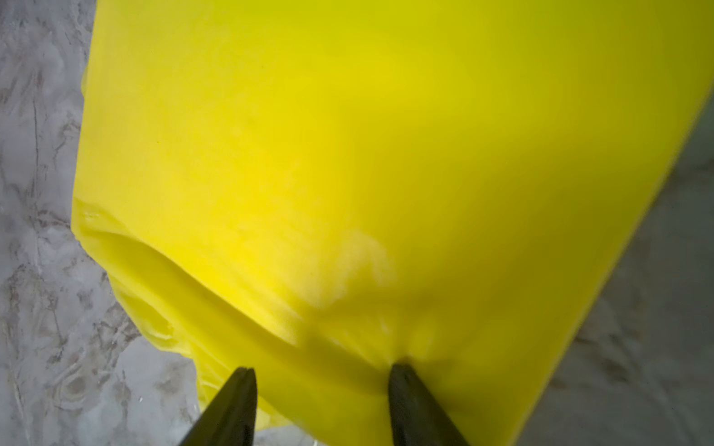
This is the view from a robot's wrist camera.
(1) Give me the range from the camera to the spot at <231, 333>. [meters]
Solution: 0.114 m
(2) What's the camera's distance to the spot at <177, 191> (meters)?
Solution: 0.121 m
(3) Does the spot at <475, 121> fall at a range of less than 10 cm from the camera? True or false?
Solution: True
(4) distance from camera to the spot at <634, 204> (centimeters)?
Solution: 7.7 cm
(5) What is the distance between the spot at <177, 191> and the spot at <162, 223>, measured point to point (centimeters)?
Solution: 1.7 cm
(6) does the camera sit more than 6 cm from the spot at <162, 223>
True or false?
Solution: True
